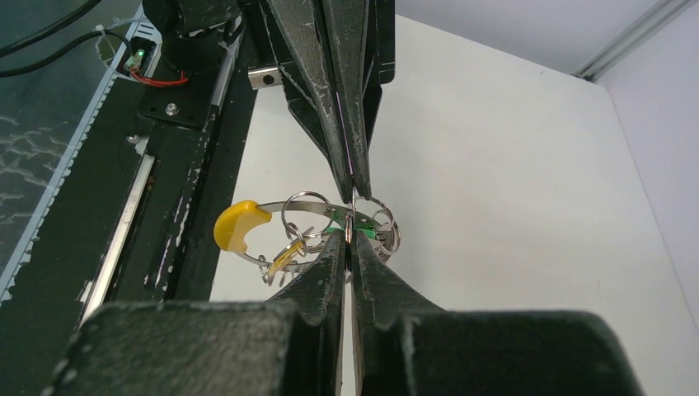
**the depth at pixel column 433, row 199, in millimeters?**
It's about 485 mm away.

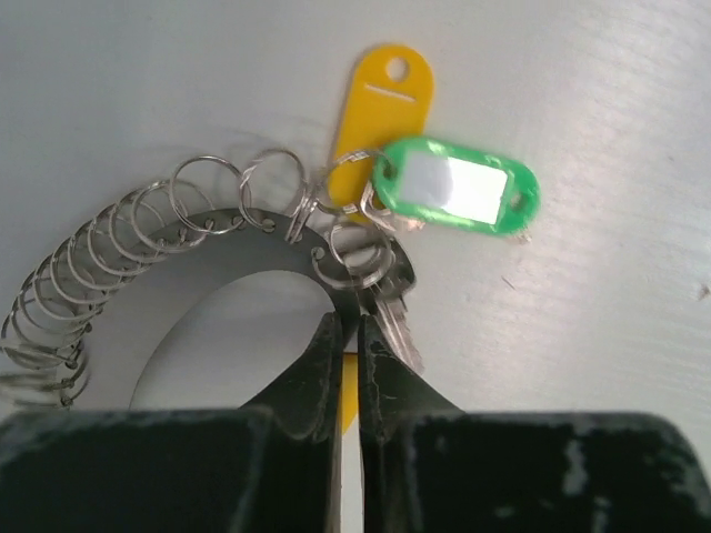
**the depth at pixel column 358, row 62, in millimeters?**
It's about 127 mm away.

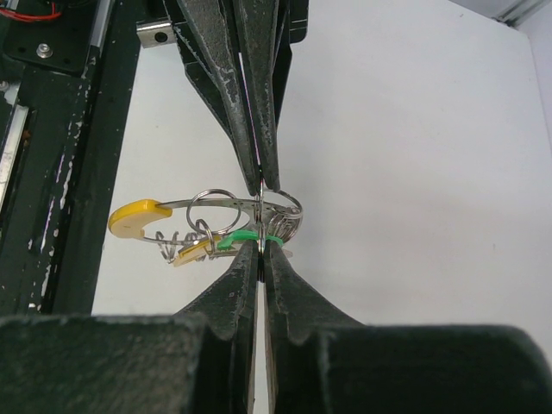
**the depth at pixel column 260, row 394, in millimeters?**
It's about 82 mm away.

